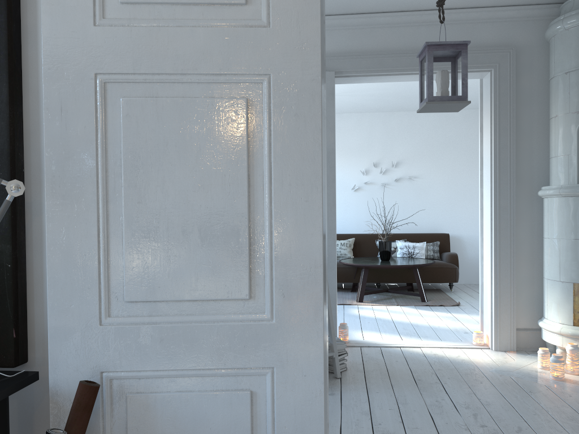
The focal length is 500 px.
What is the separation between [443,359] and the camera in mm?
3932

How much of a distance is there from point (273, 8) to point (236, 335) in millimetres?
801

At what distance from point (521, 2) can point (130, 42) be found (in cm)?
380

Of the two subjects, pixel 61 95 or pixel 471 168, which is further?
pixel 471 168

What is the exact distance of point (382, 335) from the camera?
4744 mm

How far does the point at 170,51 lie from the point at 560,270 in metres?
3.49

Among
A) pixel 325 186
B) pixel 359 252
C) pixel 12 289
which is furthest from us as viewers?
pixel 359 252

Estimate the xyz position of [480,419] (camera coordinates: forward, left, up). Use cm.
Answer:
(278, -106, -107)

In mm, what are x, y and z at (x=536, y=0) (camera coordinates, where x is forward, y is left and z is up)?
(3947, -1948, 1775)

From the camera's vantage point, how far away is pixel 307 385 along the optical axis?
1239 millimetres

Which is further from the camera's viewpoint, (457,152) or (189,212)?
(457,152)

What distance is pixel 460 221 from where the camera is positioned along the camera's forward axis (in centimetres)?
808

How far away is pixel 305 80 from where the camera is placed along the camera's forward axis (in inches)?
48.1

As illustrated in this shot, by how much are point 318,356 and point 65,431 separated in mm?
600

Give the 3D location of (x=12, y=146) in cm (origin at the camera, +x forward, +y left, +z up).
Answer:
(134, 74, 21)

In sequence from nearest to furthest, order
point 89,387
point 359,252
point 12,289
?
point 89,387, point 12,289, point 359,252

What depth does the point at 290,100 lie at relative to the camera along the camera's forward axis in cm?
122

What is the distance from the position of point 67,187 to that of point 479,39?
3924 mm

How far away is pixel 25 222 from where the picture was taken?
139 centimetres

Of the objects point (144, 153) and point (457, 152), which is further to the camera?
point (457, 152)

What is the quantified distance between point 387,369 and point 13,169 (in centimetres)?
306

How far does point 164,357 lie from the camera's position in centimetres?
122

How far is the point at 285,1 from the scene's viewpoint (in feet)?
3.99
